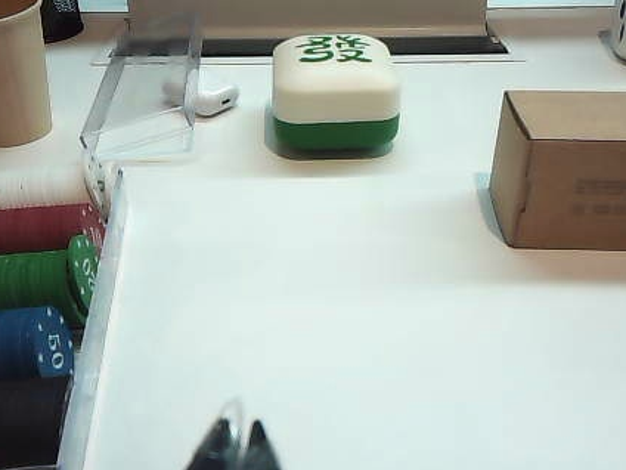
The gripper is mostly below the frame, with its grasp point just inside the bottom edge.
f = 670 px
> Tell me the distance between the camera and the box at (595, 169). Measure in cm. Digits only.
34.4
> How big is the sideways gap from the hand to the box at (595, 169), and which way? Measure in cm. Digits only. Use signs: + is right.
15.7
